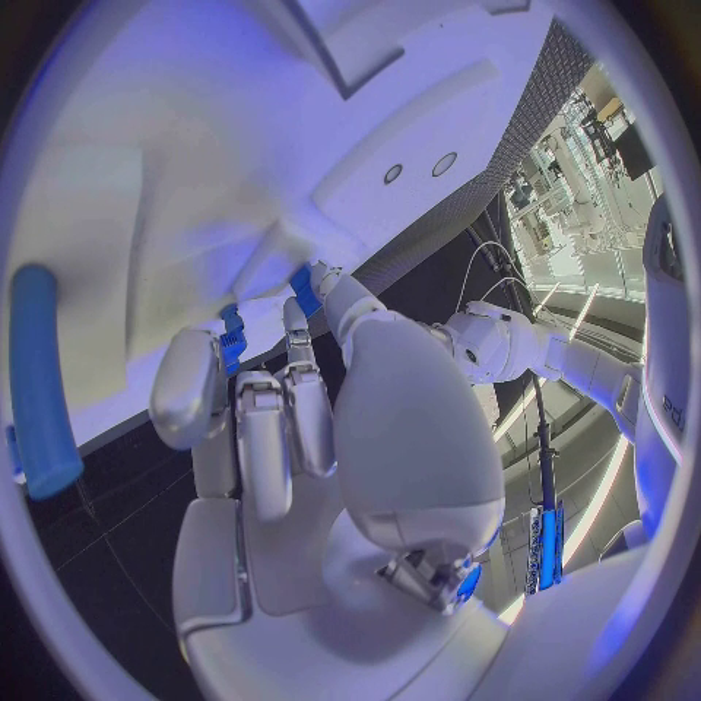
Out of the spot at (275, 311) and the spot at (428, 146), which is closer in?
The spot at (428, 146)
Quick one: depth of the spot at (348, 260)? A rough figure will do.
18 cm
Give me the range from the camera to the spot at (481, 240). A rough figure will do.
50 cm
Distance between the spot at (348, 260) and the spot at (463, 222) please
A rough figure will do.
37 cm
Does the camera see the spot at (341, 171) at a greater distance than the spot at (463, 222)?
No
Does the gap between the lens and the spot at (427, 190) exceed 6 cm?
Yes
